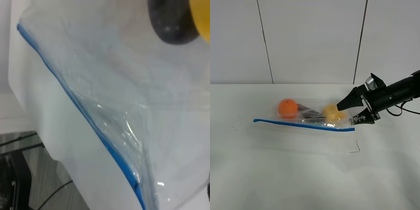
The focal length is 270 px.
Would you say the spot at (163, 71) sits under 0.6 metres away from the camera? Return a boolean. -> true
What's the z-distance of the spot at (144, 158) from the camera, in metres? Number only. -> 0.295
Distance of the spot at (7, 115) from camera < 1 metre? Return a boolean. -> false
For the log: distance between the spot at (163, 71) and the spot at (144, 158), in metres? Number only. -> 0.097
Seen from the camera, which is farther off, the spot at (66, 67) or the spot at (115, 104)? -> spot at (66, 67)
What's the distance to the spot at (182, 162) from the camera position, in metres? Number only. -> 0.253
